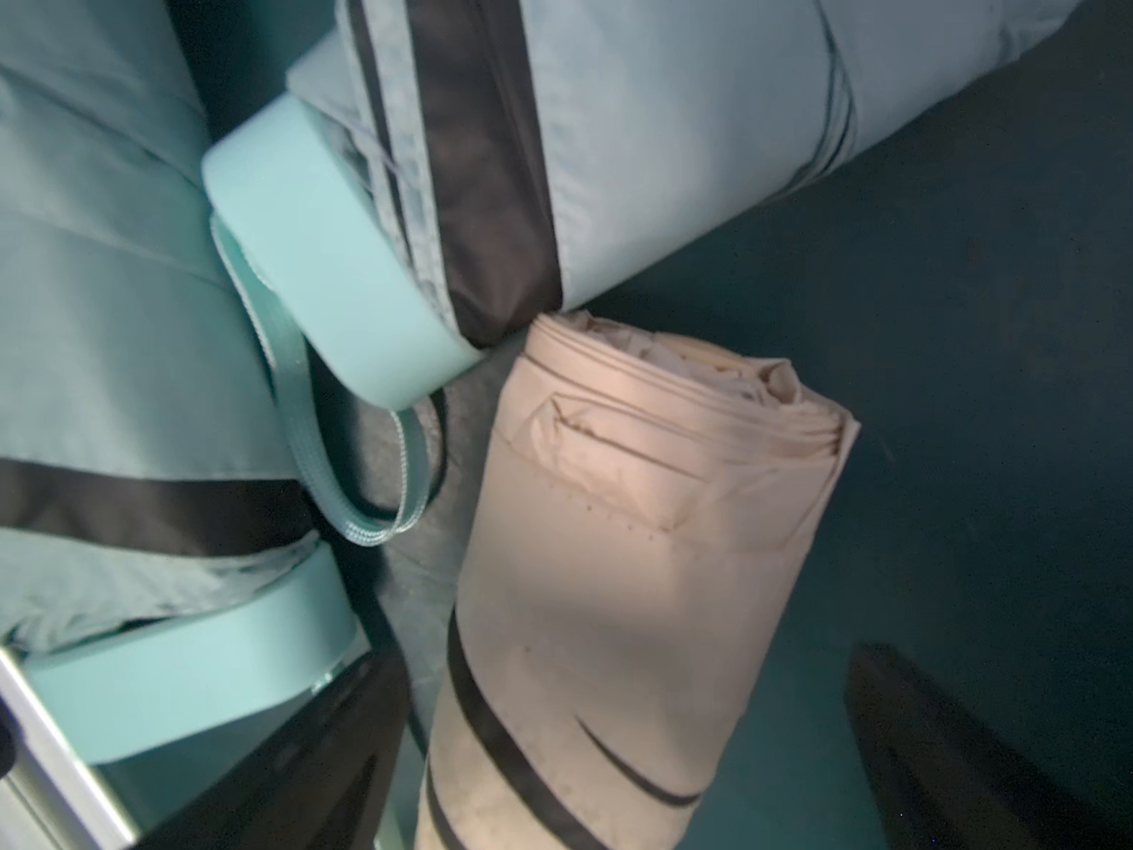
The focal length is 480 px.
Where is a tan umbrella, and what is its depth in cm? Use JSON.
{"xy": [666, 460], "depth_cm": 7.3}
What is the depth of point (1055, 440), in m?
0.125
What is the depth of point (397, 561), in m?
0.118
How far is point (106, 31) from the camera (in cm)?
7.2
